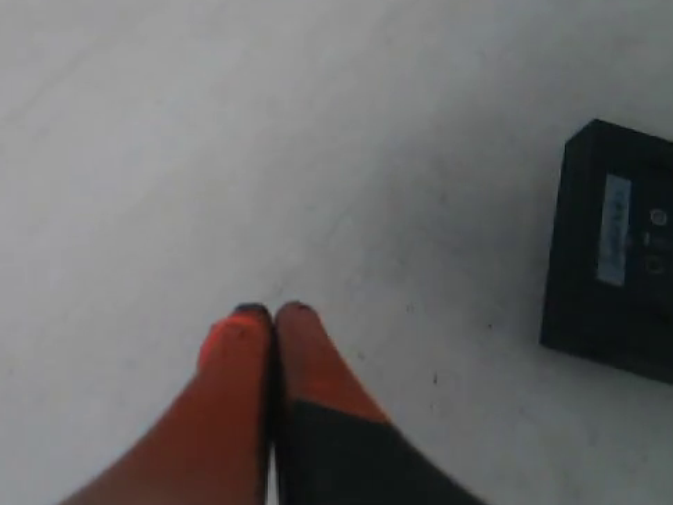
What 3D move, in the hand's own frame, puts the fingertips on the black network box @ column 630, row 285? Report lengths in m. Right: 0.116 meters, then down: 0.042 meters, then forward: 0.097 meters.
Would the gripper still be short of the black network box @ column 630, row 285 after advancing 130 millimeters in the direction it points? No.
